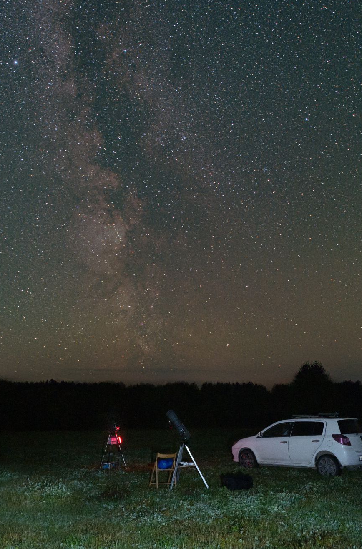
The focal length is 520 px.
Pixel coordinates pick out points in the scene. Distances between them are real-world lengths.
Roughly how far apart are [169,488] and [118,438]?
14.2 ft

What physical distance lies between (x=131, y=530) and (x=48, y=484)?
6.29m

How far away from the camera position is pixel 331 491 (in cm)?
1372

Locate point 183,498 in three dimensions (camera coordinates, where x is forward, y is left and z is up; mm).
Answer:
(12886, -69, -5455)

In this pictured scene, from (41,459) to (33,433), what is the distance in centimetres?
2688

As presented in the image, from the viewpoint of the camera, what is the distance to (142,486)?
15.0m

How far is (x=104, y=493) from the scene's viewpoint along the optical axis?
45.3 feet

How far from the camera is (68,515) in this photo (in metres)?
11.0

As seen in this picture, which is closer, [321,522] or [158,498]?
[321,522]

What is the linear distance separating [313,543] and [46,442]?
2857 cm

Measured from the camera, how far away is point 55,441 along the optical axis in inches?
1391

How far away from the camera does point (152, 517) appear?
10.6 meters

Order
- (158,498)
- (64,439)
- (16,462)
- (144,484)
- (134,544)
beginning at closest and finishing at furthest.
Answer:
(134,544), (158,498), (144,484), (16,462), (64,439)

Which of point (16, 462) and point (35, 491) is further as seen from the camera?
point (16, 462)

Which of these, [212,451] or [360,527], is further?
[212,451]

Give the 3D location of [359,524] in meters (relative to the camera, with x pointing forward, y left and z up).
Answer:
(9.94, -3.36, -4.71)

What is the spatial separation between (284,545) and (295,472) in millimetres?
9924

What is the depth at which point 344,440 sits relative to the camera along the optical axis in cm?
1672

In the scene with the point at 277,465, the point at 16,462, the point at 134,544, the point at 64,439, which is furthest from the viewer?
the point at 64,439

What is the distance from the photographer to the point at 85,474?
17.4 meters

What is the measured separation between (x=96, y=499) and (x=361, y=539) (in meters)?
6.46

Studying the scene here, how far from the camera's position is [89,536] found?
908 centimetres

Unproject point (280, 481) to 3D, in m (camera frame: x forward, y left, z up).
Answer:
(15.60, -2.95, -6.12)
